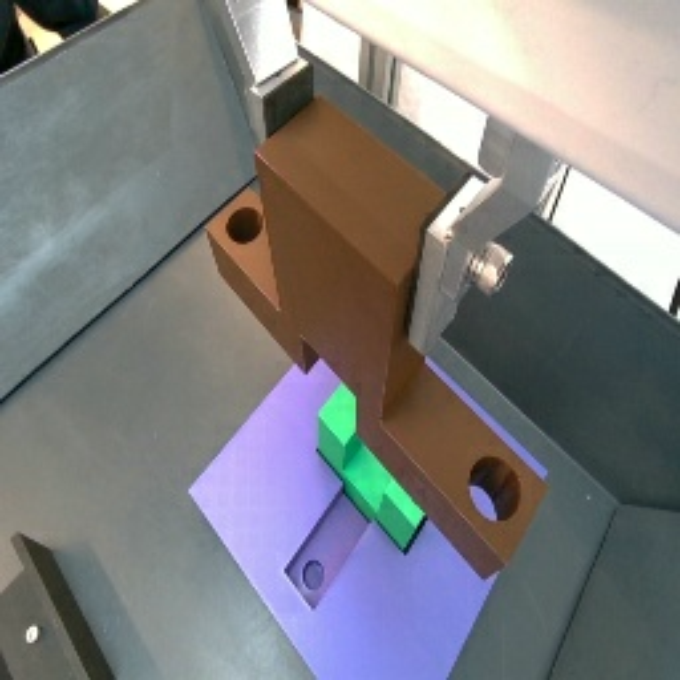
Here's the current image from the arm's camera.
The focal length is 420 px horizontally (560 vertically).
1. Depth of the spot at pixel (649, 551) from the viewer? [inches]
It's about 14.2in away.
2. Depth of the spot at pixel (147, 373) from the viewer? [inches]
It's about 18.4in away.
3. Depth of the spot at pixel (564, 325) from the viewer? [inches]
It's about 15.3in away.
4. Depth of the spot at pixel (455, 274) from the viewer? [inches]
It's about 4.4in away.
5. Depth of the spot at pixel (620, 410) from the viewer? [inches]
It's about 14.9in away.
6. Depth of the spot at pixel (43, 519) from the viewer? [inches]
It's about 15.8in away.
